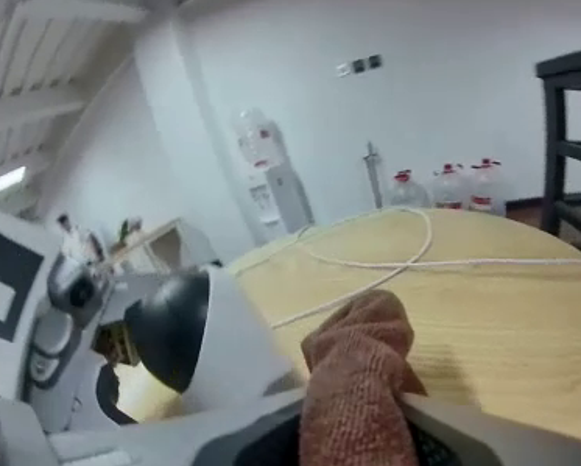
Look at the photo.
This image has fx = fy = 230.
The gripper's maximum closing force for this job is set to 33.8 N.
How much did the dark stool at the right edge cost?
I can't tell its price from a photo.
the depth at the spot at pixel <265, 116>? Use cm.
About 188 cm
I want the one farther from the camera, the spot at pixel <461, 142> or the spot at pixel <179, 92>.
The spot at pixel <179, 92>
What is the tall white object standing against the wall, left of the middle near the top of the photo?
It looks like a water dispenser with a large clear bottle on top.
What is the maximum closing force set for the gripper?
The maximum closing force is set to 33.8 N.
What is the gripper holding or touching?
It appears to be holding a reddish-brown, ribbed piece of cloth.
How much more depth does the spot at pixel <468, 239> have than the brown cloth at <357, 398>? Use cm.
About 17 cm
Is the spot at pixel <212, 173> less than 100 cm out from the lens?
No
